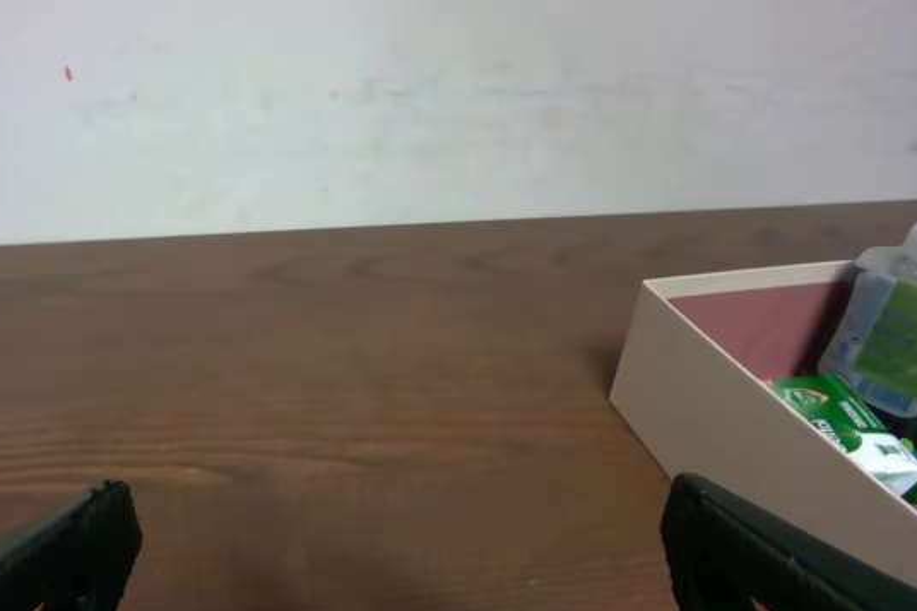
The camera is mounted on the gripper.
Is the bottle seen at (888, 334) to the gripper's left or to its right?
Right.
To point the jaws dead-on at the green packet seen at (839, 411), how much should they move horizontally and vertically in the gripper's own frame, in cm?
Right: 25.4 centimeters, down: 11.6 centimeters.
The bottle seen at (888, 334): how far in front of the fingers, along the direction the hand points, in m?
0.209 meters.
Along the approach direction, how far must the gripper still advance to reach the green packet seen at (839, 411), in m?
0.182 meters.
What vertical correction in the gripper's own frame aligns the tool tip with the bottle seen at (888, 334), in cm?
Down: 8.1 centimeters.
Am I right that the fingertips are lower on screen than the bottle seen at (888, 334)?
Yes.
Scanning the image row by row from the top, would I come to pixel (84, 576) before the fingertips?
No.
